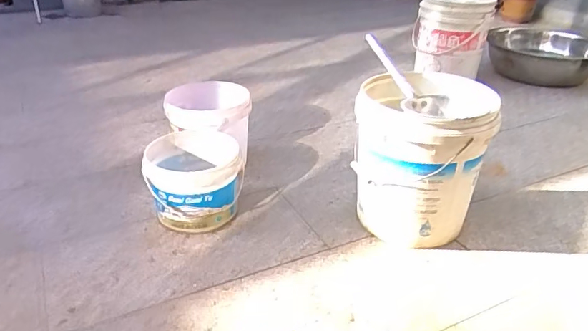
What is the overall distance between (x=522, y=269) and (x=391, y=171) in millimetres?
390

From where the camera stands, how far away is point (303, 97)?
6.589 ft

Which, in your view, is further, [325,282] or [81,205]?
[81,205]

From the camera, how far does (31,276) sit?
1038mm

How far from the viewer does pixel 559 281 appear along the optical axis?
42.13 inches

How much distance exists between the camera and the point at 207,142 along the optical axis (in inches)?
50.74

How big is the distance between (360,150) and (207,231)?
1.400 feet

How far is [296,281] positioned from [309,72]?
1435mm

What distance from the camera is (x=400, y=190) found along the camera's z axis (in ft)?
3.547

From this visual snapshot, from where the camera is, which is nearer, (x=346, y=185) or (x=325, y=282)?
(x=325, y=282)

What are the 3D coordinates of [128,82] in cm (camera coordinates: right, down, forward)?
(-74.3, -37.0, 213.1)

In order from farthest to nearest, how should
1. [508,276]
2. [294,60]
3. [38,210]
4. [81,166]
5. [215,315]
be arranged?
[294,60] → [81,166] → [38,210] → [508,276] → [215,315]

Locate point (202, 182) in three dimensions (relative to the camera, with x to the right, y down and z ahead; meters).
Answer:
(-0.212, 0.039, 1.105)

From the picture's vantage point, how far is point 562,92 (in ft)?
7.325

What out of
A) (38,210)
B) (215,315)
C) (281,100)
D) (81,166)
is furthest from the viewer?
(281,100)

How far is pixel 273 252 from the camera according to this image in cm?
112.9

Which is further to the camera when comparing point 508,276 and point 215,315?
point 508,276

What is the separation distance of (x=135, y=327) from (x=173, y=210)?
1.015 ft

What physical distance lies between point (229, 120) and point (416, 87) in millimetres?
512

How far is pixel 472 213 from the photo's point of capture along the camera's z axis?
129.0 cm

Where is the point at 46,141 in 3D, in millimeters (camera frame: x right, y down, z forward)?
(-838, -81, 1611)

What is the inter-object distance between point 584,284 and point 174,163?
1.040 metres

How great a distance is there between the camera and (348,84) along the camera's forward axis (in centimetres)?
230.1
